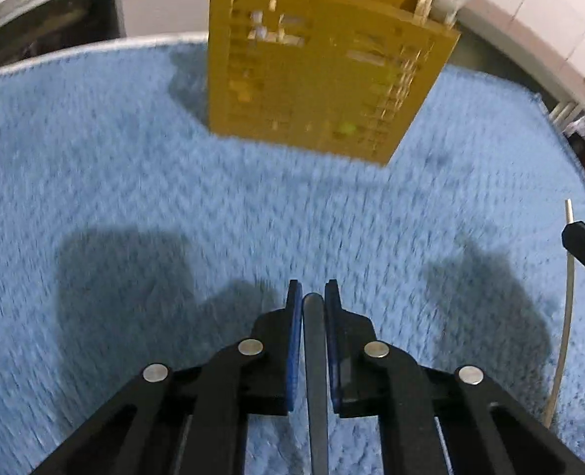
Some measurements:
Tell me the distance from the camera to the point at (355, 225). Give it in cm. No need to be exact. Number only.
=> 21
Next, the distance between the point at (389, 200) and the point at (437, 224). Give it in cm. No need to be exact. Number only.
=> 5
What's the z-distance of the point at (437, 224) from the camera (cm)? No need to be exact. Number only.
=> 23
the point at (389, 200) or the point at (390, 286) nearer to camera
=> point at (390, 286)
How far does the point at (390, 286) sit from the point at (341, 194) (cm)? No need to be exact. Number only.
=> 8
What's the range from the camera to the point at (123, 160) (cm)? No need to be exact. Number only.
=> 21
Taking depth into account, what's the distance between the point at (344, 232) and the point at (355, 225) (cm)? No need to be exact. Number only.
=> 1
